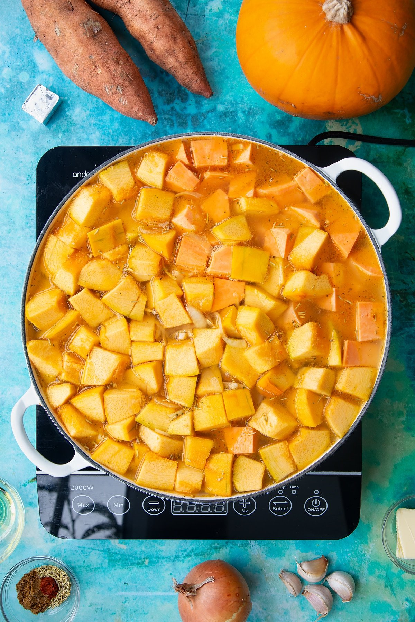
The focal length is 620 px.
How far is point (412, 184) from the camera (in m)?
0.570
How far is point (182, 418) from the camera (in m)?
0.502
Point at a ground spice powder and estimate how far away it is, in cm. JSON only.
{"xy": [31, 593], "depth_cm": 58.2}
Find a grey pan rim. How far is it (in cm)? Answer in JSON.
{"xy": [160, 492], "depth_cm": 51.1}
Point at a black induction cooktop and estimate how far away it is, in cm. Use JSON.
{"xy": [188, 518], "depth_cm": 56.1}
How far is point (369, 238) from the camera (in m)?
0.502
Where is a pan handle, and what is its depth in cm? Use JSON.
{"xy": [29, 447], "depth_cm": 51.4}
